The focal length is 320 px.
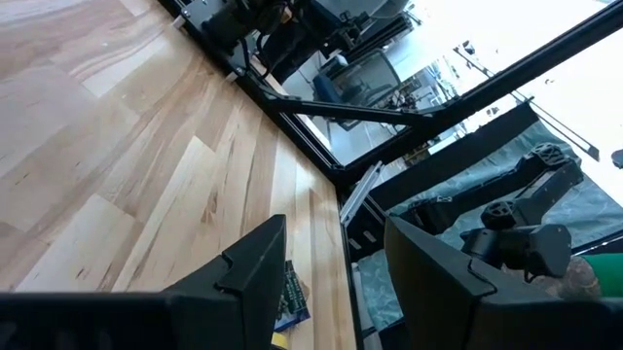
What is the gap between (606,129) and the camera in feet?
10.460

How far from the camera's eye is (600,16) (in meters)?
0.490

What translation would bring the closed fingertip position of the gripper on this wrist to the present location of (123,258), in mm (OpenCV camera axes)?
(-146, 38, 113)

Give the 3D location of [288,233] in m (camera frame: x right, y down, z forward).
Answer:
(-0.034, 0.076, 0.426)

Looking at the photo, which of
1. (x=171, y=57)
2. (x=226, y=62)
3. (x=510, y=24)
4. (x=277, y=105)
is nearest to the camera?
(x=171, y=57)

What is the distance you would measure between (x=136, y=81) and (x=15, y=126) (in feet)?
0.464

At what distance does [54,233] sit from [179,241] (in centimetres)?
9.1

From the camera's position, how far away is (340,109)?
0.578 meters

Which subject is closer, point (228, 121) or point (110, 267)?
point (110, 267)

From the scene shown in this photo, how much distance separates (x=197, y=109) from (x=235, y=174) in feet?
0.315

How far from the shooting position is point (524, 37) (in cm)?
385.8

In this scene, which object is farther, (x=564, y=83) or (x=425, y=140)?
(x=564, y=83)

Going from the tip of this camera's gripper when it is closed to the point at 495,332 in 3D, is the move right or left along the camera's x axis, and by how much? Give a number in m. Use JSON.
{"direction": "right", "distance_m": 0.021}

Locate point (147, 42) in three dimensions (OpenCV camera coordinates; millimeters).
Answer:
(-204, -167, 383)

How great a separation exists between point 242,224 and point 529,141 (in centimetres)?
244.0

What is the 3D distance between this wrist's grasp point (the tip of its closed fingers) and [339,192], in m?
0.564

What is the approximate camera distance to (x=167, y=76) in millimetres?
383

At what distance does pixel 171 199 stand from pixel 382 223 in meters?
0.575

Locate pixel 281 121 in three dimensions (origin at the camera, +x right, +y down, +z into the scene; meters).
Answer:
(-0.060, -0.106, 0.586)

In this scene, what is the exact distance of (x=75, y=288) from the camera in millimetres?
189

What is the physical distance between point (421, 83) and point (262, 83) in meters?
4.506

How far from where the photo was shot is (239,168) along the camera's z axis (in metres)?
0.410

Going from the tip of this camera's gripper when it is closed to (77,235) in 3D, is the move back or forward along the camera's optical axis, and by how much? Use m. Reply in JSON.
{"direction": "forward", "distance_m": 0.096}

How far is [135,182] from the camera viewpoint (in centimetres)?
26.5

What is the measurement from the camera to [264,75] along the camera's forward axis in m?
0.590

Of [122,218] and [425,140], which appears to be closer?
[122,218]

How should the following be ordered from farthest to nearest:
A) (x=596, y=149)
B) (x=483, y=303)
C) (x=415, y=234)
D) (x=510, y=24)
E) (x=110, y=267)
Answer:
1. (x=510, y=24)
2. (x=596, y=149)
3. (x=110, y=267)
4. (x=415, y=234)
5. (x=483, y=303)
